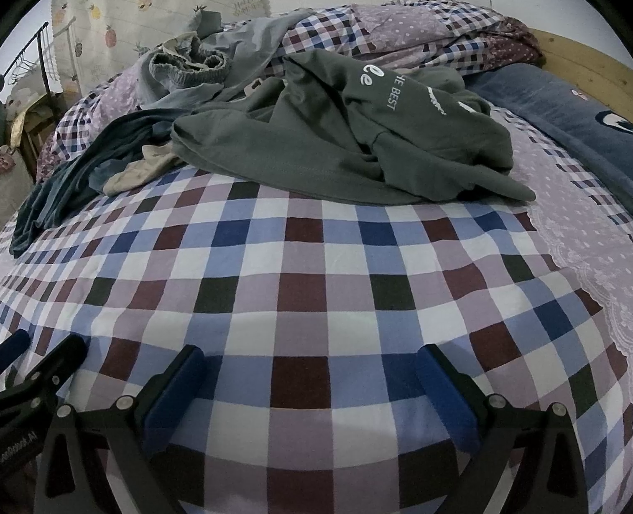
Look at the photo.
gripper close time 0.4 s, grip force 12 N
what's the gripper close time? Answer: The gripper close time is 0.4 s.
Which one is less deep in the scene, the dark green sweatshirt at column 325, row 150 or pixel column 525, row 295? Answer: Pixel column 525, row 295.
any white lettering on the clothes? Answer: Yes, there's white lettering on one of the garments.
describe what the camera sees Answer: A bed with a checked cover and a pile of rumpled clothes on it, with black and blue gripper jaws at the bottom of the frame.
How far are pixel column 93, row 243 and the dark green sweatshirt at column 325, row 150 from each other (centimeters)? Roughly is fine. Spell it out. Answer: Twenty-three centimetres.
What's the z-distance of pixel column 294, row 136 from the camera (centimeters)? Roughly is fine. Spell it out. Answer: Twenty centimetres.
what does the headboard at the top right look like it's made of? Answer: Light-coloured wood
